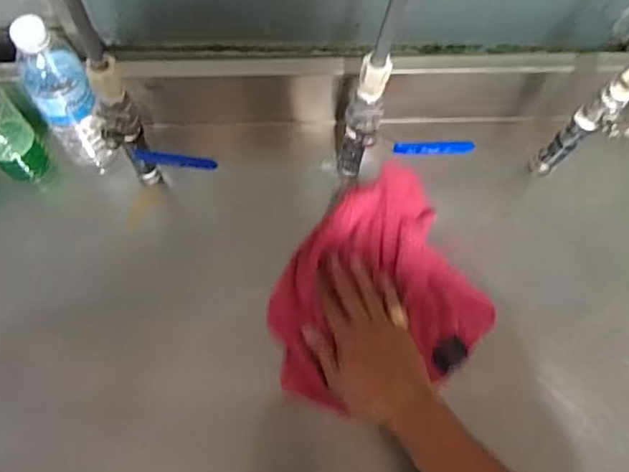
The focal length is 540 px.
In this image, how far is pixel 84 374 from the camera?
1.942 ft

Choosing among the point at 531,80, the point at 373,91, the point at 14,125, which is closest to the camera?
the point at 373,91

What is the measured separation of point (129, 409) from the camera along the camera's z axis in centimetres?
60.1

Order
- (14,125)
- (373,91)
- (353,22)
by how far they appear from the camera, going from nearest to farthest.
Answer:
(373,91), (14,125), (353,22)

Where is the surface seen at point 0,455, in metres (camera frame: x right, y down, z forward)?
(-0.327, 0.229, 0.545)

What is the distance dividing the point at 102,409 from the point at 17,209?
26.6 centimetres

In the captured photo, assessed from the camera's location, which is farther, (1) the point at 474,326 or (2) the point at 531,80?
(2) the point at 531,80

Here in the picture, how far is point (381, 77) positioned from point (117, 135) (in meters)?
0.257

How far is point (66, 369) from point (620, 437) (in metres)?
0.599

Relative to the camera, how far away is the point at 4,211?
2.095 ft

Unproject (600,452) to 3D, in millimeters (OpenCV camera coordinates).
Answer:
(296, 225, 588)

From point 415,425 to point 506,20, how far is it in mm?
494

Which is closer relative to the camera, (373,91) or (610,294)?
(373,91)

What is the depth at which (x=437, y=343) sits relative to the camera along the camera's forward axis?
607 millimetres

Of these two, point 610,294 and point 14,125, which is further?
point 610,294

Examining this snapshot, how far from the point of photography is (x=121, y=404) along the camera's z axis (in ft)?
1.962

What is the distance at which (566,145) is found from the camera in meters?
0.650

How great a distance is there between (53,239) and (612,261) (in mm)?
678

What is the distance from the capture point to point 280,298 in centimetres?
60.4

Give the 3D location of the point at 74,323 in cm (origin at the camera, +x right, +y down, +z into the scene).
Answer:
(-27.6, 10.0, 60.7)

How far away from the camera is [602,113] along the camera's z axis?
1.885 feet

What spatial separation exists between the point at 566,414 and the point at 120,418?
48.5 centimetres

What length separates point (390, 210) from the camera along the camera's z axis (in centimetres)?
65.1
